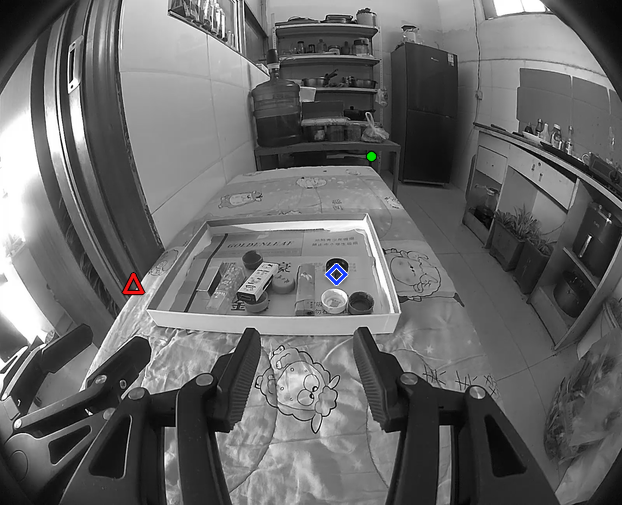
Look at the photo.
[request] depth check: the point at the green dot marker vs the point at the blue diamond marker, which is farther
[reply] Comparing the point at the green dot marker with the point at the blue diamond marker, the object at greater depth is the point at the green dot marker.
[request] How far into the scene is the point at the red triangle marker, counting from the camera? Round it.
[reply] Relative to the camera, the point at the red triangle marker sits at a depth of 14 inches.
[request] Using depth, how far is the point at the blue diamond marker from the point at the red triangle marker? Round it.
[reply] distance from the point at the blue diamond marker to the point at the red triangle marker is roughly 15 inches
